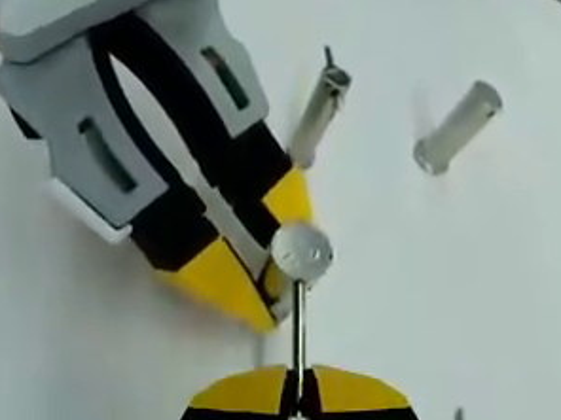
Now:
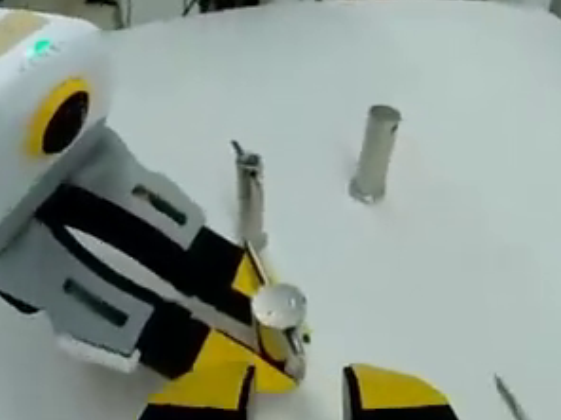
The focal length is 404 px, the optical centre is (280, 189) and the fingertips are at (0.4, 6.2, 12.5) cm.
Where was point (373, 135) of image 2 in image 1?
[465, 109]
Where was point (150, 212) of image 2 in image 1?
[212, 82]
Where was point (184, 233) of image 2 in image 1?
[238, 119]
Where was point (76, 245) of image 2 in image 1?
[115, 83]
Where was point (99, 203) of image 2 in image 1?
[161, 48]
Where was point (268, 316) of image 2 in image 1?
[284, 258]
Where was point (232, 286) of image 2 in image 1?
[262, 199]
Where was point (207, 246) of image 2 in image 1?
[255, 144]
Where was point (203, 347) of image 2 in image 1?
[203, 251]
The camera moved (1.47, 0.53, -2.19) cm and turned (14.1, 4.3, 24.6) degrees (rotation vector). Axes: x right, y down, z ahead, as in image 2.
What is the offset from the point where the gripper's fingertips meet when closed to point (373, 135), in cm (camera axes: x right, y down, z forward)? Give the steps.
In image 1: (465, 109)
Lens distortion: too large to triangulate
Estimated depth ~ 23.4 cm
Right of the camera ~ 5.6 cm
Down from the camera ~ -3.2 cm
From the fingertips = (right, down, depth) - fingertips = (5.6, -3.2, 23.4) - (0.4, 6.2, 12.5) = (5.2, -9.4, 10.9) cm
Between the fingers? no
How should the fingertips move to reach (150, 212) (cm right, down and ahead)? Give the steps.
In image 1: (212, 82)
Lens distortion: too large to triangulate
Estimated depth ~ 15.8 cm
Right of the camera ~ -5.3 cm
Down from the camera ~ 0.9 cm
From the fingertips = (right, down, depth) - fingertips = (-5.3, 0.9, 15.8) - (0.4, 6.2, 12.5) = (-5.7, -5.3, 3.3) cm
Between the fingers? no
